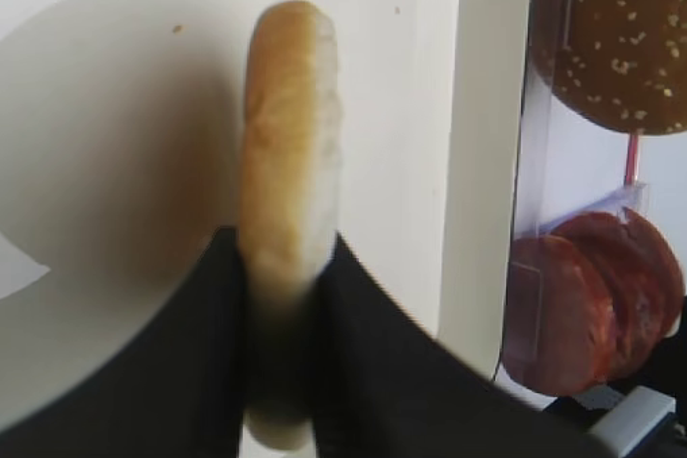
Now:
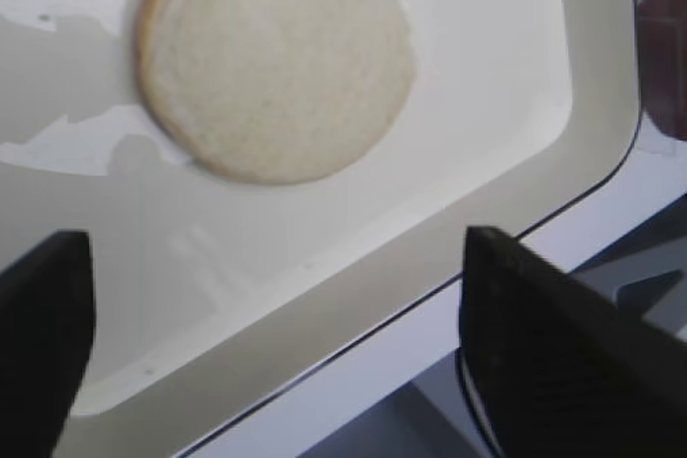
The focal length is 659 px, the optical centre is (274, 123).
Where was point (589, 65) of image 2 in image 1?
[460, 298]
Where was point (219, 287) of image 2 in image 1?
out of view
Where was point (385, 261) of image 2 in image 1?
out of view
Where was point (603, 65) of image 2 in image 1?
[475, 301]
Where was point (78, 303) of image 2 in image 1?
on the gripper
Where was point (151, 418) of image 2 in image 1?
out of view
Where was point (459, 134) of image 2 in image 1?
hidden
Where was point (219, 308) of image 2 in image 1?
out of view
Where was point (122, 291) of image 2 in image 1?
out of view
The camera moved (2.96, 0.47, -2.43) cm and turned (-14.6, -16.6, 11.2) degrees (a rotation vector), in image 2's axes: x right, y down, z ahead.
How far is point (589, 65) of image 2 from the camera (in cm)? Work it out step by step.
Same point in image 1: (460, 298)
Lens distortion: small
Corrected for the turn = (460, 298) rotated by (14.6, 16.6, -11.2) degrees = (700, 75)
Shift in x = 700 − 589 = 111 px
Pixels from centre = 700 − 274 = 426 px
Depth = (focal length × move right − pixels from centre × move ahead) ÷ shift = (659 × 2.96 − 426 × (-2.43)) ÷ 111 = (1950.64 − (-1035.18)) ÷ 111 = 2985.82 ÷ 111 = 26.9 cm
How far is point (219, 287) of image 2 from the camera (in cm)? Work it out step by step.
Same point in image 1: out of view, so can't triangulate
Depth ≈ 22.1 cm
